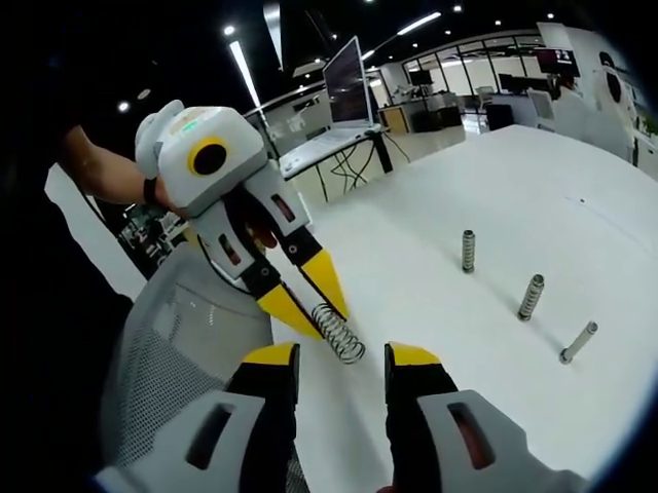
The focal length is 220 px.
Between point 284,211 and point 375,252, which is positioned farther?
point 375,252

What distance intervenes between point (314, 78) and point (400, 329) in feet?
20.88

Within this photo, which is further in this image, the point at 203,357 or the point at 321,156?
the point at 321,156

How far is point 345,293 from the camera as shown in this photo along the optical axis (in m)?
0.30

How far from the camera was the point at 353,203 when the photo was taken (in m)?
0.52

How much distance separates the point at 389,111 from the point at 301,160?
16.030 feet

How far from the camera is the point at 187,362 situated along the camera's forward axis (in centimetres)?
21.1

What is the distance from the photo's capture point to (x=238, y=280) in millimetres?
138

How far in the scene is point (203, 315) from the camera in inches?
11.19

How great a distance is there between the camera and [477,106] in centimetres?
344.1

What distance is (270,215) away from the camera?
0.494 feet

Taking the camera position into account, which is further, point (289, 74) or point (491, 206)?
point (289, 74)

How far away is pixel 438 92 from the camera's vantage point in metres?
3.66

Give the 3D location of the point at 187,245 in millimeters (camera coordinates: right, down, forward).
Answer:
(-243, -8, 292)

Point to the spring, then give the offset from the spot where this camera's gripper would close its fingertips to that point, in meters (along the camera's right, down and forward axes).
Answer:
(338,333), offset (-0.004, -0.010, 0.005)

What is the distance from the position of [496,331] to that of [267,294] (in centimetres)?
21.4

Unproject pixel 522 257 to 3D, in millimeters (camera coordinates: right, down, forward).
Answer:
(243, 8, 211)

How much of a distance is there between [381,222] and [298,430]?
0.36 m
